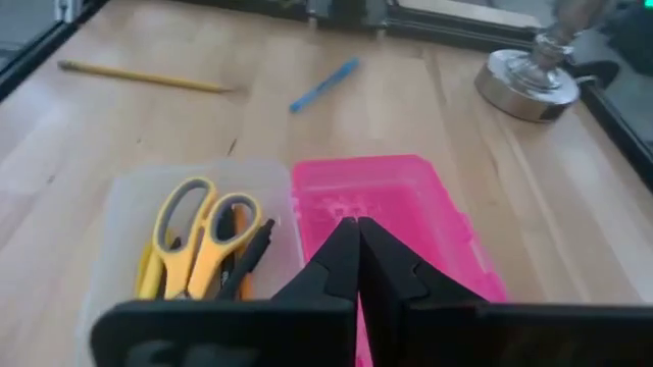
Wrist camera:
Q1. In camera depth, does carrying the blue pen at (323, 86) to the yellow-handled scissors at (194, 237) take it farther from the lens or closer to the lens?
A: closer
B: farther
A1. A: closer

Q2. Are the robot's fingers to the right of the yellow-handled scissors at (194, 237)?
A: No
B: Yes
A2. B: Yes

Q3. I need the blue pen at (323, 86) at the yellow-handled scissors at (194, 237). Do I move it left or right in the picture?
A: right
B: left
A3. B: left

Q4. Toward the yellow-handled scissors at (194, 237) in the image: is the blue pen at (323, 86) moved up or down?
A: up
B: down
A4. B: down

